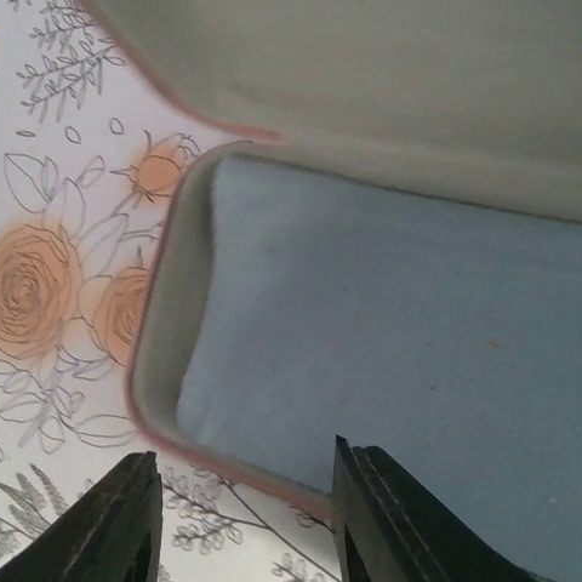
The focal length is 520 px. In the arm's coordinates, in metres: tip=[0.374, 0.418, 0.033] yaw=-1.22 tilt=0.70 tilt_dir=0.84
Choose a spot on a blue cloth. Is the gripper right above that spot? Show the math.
Blue cloth: pixel (484, 327)
Where the gripper would land: (295, 464)
Gap right in the picture ≈ 0.040 m
Gap up in the picture ≈ 0.028 m
Picture right, in the arm's axes = (cos(yaw), sin(yaw)) = (cos(-1.22), sin(-1.22)) = (0.344, -0.939)
Picture up, in the arm's axes = (-sin(yaw), cos(yaw)) = (0.939, 0.344)
Move = gap right × picture right + gap up × picture up = 0.040 × (0.344, -0.939) + 0.028 × (0.939, 0.344) = (0.040, -0.028) m
Target = tip + move = (0.374, 0.418) + (0.040, -0.028) = (0.414, 0.390) m
Distance to move = √(0.040² + (-0.028)²) = 0.049 m
Lined up (within 0.02 m)? 0.049 ≥ 0.02, so no
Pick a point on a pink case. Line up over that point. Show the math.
Pink case: pixel (150, 327)
Where the gripper would land: (295, 464)
Gap right in the picture ≈ -0.036 m
Gap up in the picture ≈ 0.031 m
Picture right, in the arm's axes = (cos(yaw), sin(yaw)) = (cos(-1.22), sin(-1.22)) = (0.344, -0.939)
Picture up, in the arm's axes = (-sin(yaw), cos(yaw)) = (0.939, 0.344)
Move = gap right × picture right + gap up × picture up = -0.036 × (0.344, -0.939) + 0.031 × (0.939, 0.344) = (0.017, 0.044) m
Target = tip + move = (0.374, 0.418) + (0.017, 0.044) = (0.391, 0.462) m
Distance to move = √(0.017² + 0.044²) = 0.047 m
Lined up to begin with (within 0.02 m)? 0.047 ≥ 0.02, so no
